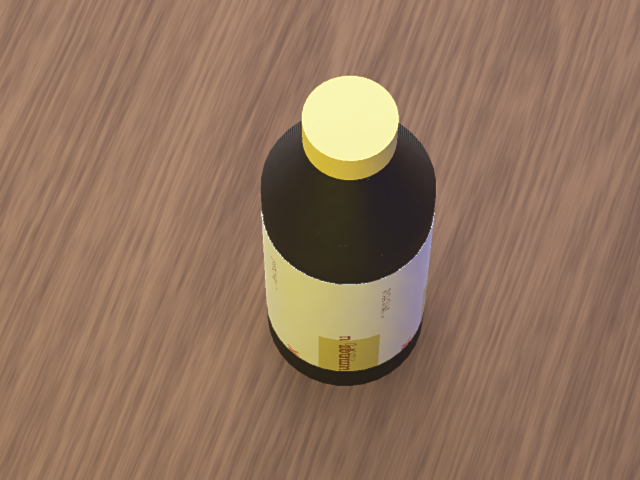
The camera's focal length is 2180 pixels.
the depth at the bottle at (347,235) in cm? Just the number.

70.0

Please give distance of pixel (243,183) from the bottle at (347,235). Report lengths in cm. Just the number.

14.6

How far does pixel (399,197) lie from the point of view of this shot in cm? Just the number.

69.9

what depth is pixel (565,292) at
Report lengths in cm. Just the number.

82.0

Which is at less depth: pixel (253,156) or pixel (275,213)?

pixel (275,213)

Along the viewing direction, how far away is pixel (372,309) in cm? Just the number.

74.3

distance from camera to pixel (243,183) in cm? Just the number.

84.0

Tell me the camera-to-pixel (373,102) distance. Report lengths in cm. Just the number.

68.0

